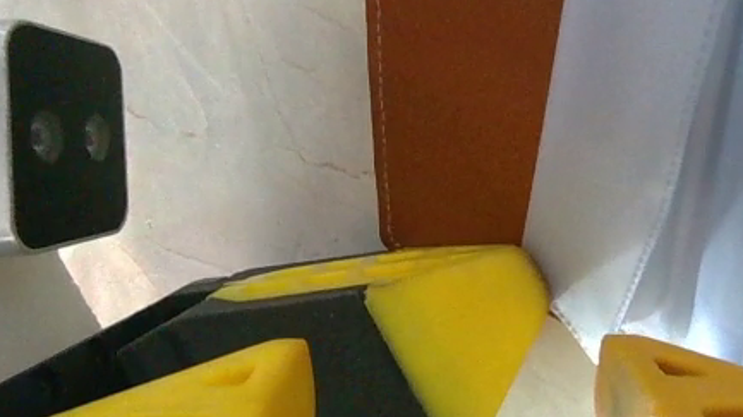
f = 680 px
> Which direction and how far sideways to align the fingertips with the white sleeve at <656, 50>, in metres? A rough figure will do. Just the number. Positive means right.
+0.04
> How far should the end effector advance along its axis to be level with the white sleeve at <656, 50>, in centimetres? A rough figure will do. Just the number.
4
